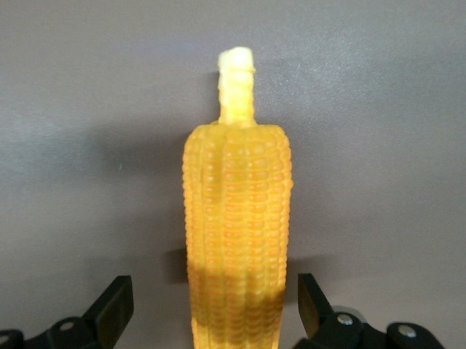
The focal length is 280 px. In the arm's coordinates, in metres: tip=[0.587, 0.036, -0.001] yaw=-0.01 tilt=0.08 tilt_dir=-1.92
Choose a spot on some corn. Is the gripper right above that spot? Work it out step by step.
Corn: pixel (237, 159)
Where the gripper would land: (216, 278)
Offset right in the image ≈ 0.013 m
Offset up in the image ≈ 0.074 m
Image right, in the arm's axes = (cos(yaw), sin(yaw)) = (cos(-0.01), sin(-0.01)) = (1.000, -0.010)
Image up, in the arm's axes = (-sin(yaw), cos(yaw)) = (0.010, 1.000)
Move = offset right × image right + offset up × image up = 0.013 × (1.000, -0.010) + 0.074 × (0.010, 1.000) = (0.014, 0.074) m
New position = tip + move = (0.587, 0.036) + (0.014, 0.074) = (0.601, 0.110) m
Length of the move = √(0.014² + 0.074²) = 0.075 m
Lined up (within 0.02 m)? 0.075 ≥ 0.02, so no
